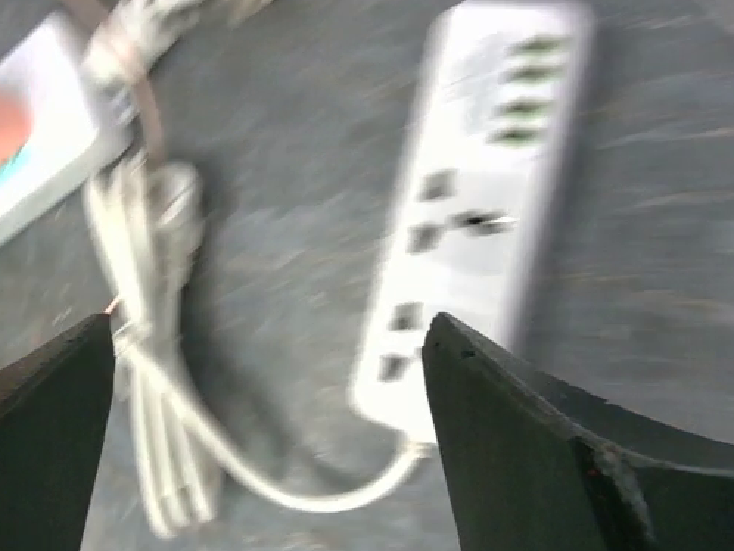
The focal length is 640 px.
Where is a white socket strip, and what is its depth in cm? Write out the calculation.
Pixel: (488, 148)
Endpoints: (397, 199), (543, 232)
Span in the image = √((543 - 397)² + (232 - 199)²) = 150 px
Actual span ≈ 5.2 cm
Distance from the camera = focal length · actual span / span in the image = 640 · 5.2 / 150 = 22.2 cm
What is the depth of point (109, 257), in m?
0.304
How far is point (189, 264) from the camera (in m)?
0.308
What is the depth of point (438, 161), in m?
0.231
